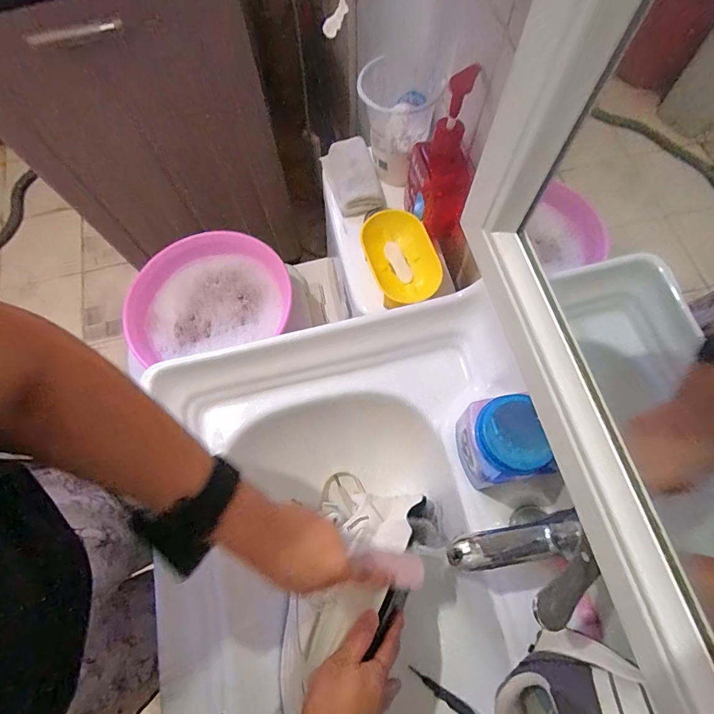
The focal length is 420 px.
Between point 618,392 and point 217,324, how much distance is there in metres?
0.713

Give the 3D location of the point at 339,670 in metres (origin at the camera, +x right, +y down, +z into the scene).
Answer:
(-0.015, 0.273, 0.363)

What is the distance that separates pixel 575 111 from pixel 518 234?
73mm

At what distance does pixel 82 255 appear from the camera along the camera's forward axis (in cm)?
169.7

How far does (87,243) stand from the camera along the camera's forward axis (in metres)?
1.866

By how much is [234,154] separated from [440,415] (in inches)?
38.29

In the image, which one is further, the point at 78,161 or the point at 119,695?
the point at 78,161

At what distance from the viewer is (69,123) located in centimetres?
91.6

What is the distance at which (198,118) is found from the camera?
1.002 meters

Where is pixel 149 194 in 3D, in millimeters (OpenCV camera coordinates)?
(-574, -448, 1155)

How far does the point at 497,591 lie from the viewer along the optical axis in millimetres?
468

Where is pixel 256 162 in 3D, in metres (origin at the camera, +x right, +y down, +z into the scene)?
(-0.289, -0.562, 1.204)

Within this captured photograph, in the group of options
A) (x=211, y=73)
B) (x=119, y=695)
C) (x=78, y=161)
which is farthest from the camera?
(x=78, y=161)

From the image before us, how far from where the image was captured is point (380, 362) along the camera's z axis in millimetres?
573

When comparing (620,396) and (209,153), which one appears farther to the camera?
(209,153)

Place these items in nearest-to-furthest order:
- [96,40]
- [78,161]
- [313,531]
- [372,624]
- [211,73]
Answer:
[313,531]
[372,624]
[96,40]
[211,73]
[78,161]

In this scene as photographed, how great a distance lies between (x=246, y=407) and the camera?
0.567 metres

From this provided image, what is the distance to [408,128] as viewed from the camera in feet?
1.952

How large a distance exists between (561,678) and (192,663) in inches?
14.38

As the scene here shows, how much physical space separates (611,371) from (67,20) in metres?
0.973

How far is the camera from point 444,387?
1.845ft

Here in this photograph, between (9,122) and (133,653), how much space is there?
106.6 cm
